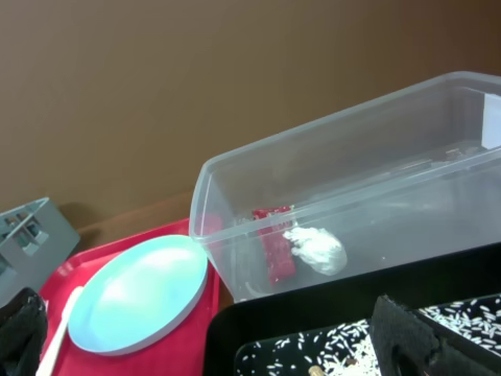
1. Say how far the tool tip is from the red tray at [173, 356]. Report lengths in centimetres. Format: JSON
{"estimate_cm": 26.1}
